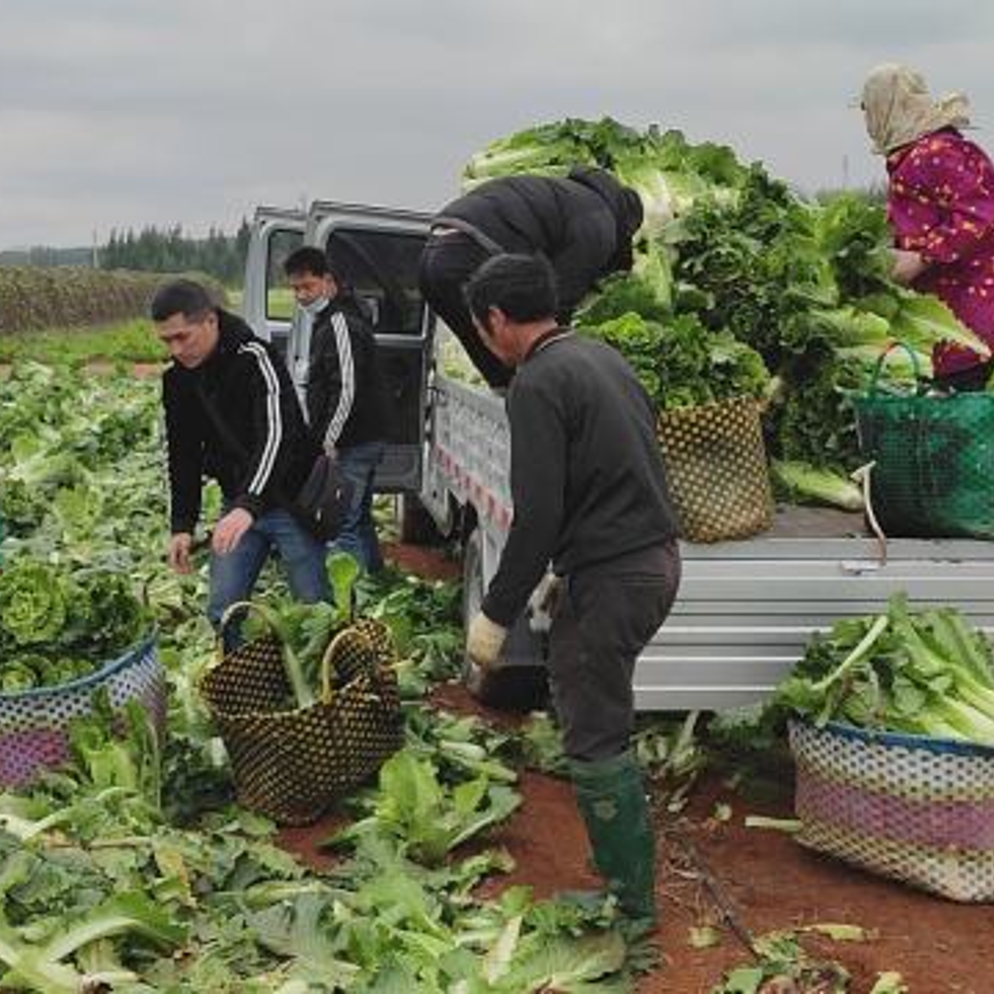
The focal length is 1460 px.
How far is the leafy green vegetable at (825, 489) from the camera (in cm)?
543.8
